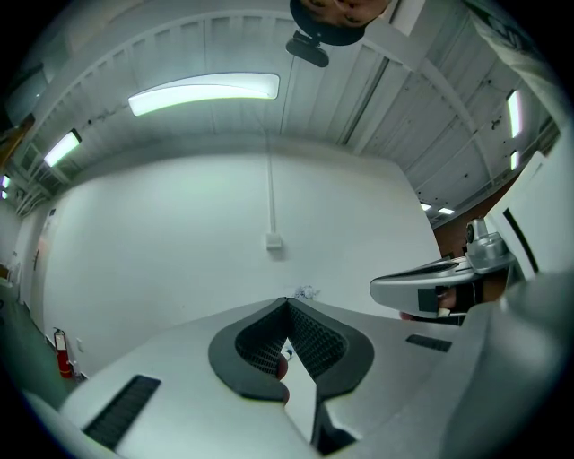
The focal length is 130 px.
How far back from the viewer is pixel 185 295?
503mm

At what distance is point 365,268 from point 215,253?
802 millimetres

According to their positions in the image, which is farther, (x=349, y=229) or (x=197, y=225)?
(x=349, y=229)

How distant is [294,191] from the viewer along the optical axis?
808mm

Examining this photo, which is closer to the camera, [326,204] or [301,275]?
[301,275]

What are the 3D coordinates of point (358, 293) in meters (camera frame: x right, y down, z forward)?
(0.377, 0.335, 0.636)

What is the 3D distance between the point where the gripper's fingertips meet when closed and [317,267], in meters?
0.58

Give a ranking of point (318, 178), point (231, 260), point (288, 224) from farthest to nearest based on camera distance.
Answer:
point (318, 178) > point (288, 224) > point (231, 260)

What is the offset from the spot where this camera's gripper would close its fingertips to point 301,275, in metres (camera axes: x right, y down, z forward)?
(0.061, 0.163, 0.520)

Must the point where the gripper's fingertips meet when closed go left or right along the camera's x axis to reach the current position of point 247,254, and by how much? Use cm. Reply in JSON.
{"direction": "left", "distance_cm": 19.7}

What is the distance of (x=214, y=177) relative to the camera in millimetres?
759

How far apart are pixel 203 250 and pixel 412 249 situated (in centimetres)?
137.8

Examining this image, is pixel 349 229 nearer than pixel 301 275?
No

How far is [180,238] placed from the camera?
1.951 ft

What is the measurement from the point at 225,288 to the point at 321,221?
1.974ft

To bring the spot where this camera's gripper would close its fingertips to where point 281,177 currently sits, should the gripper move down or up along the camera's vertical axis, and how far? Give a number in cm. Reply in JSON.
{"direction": "up", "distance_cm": 39.3}

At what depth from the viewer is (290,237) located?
2.279 ft

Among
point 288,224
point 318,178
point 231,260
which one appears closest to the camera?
point 231,260

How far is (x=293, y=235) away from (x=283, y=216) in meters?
0.12

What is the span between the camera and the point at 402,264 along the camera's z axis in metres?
0.75

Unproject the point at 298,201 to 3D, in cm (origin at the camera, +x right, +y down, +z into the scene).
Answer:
(6.3, -17.5, 78.4)

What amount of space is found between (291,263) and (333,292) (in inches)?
10.09

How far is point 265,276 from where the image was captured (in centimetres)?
60.3

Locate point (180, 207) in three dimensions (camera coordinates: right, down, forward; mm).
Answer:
(-611, -134, 654)

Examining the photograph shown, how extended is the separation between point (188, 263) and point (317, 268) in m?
0.63

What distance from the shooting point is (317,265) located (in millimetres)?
661

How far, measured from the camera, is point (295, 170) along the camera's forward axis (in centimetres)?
87.7
